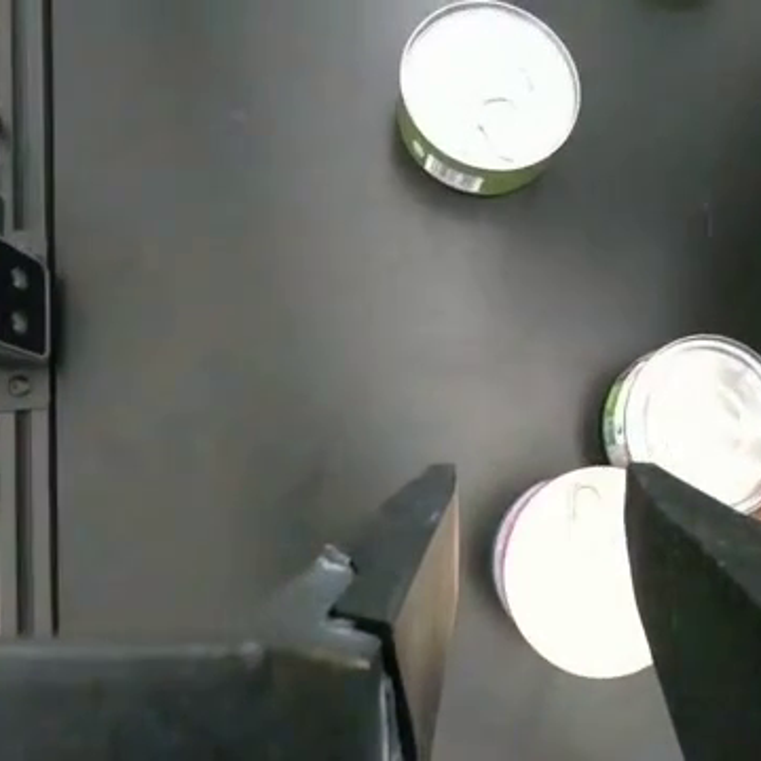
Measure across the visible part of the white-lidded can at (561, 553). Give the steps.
True size ~ 8.0 cm
Opposite edges: (552, 478), (578, 675)
Size in pixels = sqrt((578 - 552)**2 + (675 - 478)**2) = 199 px
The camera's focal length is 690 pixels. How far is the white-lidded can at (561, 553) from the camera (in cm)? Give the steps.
Distance from the camera = focal length * true size / size in pixels = 690 * 8.0 / 199 = 27.7 cm
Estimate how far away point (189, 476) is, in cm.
30.1
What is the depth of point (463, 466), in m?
0.32
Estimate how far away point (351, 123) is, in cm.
33.8
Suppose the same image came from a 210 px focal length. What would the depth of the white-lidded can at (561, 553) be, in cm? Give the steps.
Distance from the camera = focal length * true size / size in pixels = 210 * 8.0 / 199 = 8.4 cm
